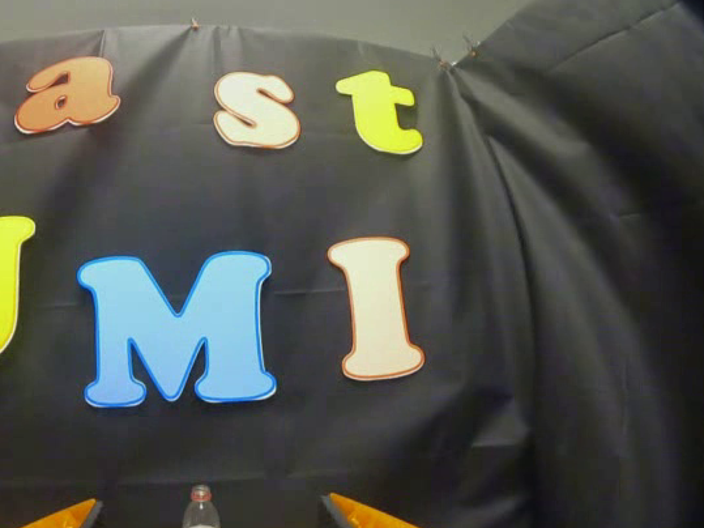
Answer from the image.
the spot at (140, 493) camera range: 58.3 cm
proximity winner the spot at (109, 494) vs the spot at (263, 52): the spot at (109, 494)
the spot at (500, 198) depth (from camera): 101.4 cm
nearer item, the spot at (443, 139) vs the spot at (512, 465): the spot at (512, 465)
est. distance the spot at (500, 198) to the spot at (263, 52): 69.9 cm
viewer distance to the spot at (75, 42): 75.5 cm
